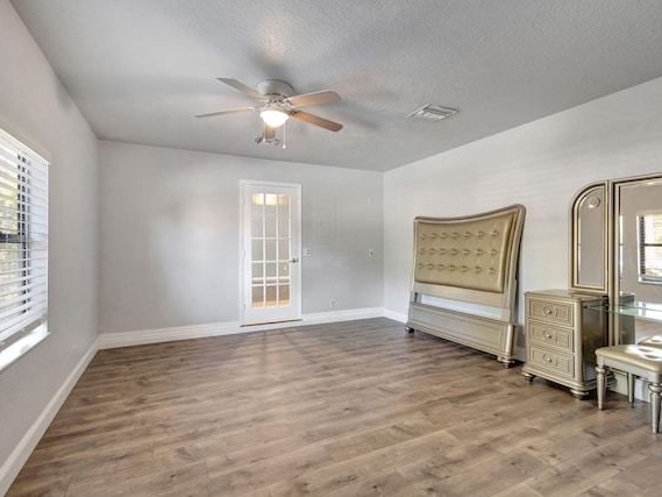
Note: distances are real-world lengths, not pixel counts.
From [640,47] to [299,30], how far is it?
217cm

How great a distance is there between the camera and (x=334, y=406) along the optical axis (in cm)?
260

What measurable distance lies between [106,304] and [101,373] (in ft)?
3.65

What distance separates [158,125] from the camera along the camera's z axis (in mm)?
3591

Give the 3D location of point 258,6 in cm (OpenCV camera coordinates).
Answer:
(-38, -129, 181)

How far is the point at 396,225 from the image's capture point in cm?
556

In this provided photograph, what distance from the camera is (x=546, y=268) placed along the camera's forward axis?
3363 mm

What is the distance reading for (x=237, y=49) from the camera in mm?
2188

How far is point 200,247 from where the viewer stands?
461 cm

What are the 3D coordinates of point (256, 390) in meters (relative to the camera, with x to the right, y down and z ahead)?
(-0.63, 1.21, 2.90)

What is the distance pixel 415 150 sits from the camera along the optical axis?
4.53 m

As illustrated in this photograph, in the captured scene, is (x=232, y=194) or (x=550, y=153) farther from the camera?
(x=232, y=194)

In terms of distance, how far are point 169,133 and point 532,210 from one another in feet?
13.2

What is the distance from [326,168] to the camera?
5.42 metres

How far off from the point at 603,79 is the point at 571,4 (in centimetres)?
113

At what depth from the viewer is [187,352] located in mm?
3961

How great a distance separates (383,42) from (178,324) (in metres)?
4.04

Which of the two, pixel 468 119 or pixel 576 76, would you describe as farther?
pixel 468 119

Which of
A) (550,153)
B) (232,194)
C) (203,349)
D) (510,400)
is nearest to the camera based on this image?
(510,400)

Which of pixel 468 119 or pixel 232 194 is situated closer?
pixel 468 119

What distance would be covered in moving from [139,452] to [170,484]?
429mm

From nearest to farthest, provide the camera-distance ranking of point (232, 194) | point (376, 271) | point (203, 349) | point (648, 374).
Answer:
point (648, 374), point (203, 349), point (232, 194), point (376, 271)

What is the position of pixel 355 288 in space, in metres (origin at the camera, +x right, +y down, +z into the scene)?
(0.41, 0.66, 5.64)
